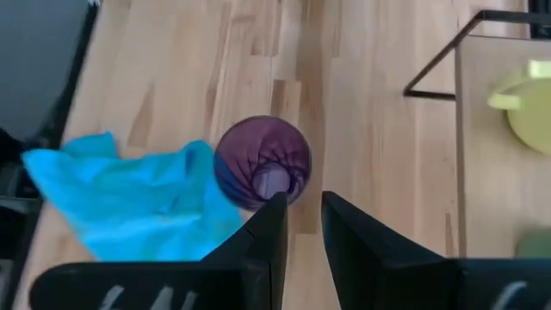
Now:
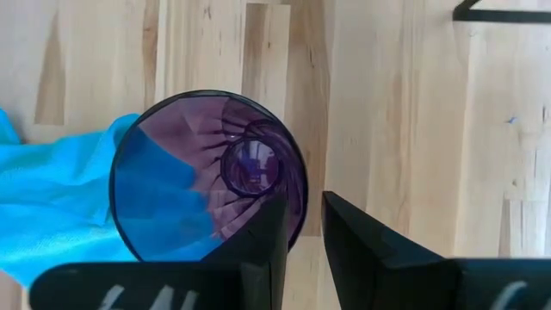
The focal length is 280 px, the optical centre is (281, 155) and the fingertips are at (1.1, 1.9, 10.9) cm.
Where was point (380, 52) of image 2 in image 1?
[357, 112]
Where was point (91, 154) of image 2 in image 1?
[166, 166]
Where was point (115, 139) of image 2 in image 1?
[187, 155]
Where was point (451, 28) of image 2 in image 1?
[403, 100]
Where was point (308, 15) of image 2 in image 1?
[312, 87]
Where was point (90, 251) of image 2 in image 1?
[153, 233]
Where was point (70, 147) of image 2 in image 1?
[151, 161]
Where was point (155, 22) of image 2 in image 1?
[215, 87]
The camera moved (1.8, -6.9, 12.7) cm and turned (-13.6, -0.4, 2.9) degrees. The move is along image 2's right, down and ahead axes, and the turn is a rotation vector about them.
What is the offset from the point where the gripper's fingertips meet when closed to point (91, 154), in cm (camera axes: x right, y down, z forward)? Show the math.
Same point in image 1: (166, 166)
Lens distortion: small
Corrected for the turn = (166, 166) rotated by (13.6, 0.4, -2.9) degrees = (165, 105)
Shift in x = 165 - 91 = 74 px
Pixels from centre = 165 - 281 = -116 px
Depth = (focal length * move right - pixels from centre * move ahead) / shift = (280 * 1.8 - (-116) * 12.7) / 74 = (504 - (-1473.2)) / 74 = 1977.2 / 74 = 26.7 cm
Right of the camera ≈ -18.4 cm
Down from the camera ≈ -0.1 cm
Offset = (right, down, depth) - fingertips = (-18.4, -0.1, 26.7) - (1.1, 1.9, 10.9) = (-19.5, -2.0, 15.8) cm
Is that point where the fingertips would close? no
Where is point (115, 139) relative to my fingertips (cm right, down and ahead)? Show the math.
Same point in image 1: (187, 155)
Lens distortion: small
Corrected for the turn = (187, 155) rotated by (13.6, 0.4, -2.9) degrees = (185, 92)
Shift in x = 185 - 115 = 70 px
Pixels from centre = 185 - 281 = -96 px
Depth = (focal length * move right - pixels from centre * move ahead) / shift = (280 * 1.8 - (-96) * 12.7) / 70 = (504 - (-1219.2)) / 70 = 1723.2 / 70 = 24.6 cm
Right of the camera = (x - centre x) * depth / focal length = (115 - 281) * 24.6 / 280 = -14.6 cm
Down from the camera = (y - centre y) * depth / focal length = (139 - 155) * 24.6 / 280 = -1.4 cm
Offset = (right, down, depth) - fingertips = (-14.6, -1.4, 24.6) - (1.1, 1.9, 10.9) = (-15.7, -3.3, 13.7) cm
Is that point where the fingertips would close? no
